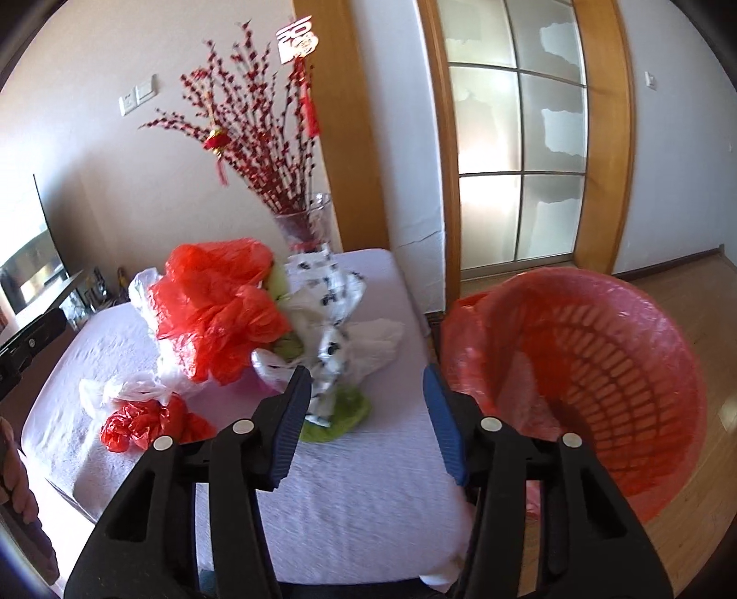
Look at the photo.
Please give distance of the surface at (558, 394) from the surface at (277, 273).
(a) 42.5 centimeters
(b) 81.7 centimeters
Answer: a
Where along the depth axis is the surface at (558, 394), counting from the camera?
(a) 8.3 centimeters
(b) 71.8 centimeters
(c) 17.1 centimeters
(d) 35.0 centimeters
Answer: d
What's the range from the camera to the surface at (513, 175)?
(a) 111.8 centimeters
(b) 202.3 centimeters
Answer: a
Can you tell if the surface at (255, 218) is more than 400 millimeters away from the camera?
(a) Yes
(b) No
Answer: a
